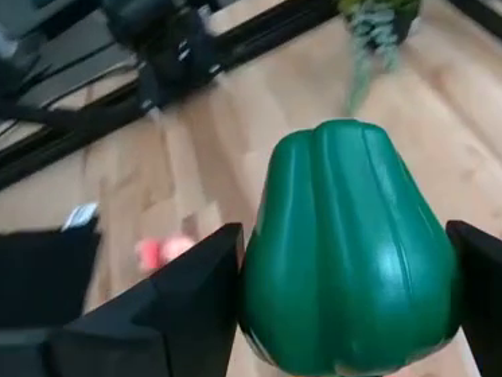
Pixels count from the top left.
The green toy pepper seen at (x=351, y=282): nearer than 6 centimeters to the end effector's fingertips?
yes
